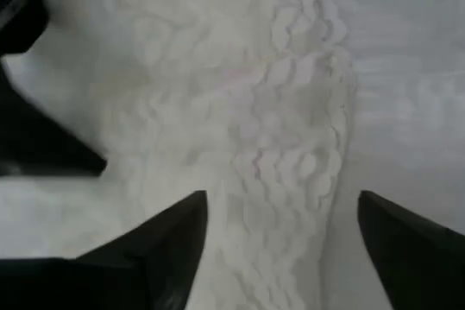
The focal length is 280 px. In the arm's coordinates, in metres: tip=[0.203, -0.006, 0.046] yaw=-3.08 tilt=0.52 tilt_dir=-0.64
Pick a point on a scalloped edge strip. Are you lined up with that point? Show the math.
Scalloped edge strip: at (298, 147)
Where the gripper would land: (310, 187)
Error right in the image ≈ -0.007 m
Error up in the image ≈ 0.022 m
Image right, in the arm's axes = (cos(yaw), sin(yaw)) = (cos(-3.08), sin(-3.08)) = (-0.998, -0.062)
Image up, in the arm's axes = (-sin(yaw), cos(yaw)) = (0.062, -0.998)
Move = error right · image right + error up · image up = -0.007 · (-0.998, -0.062) + 0.022 · (0.062, -0.998) = (0.008, -0.022) m
Goal = tip + move = (0.203, -0.006) + (0.008, -0.022) = (0.211, -0.028) m
Distance to move = √(0.008² + (-0.022)²) = 0.023 m
Lined up (within 0.02 m)? 0.023 ≥ 0.02, so no
